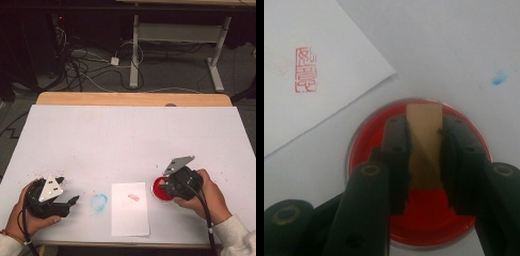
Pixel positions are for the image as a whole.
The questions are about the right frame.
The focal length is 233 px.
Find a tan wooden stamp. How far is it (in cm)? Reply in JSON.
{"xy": [424, 144], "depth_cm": 9.5}
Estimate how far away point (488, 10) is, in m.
0.17
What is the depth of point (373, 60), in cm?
15.2
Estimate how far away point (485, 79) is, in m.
0.16
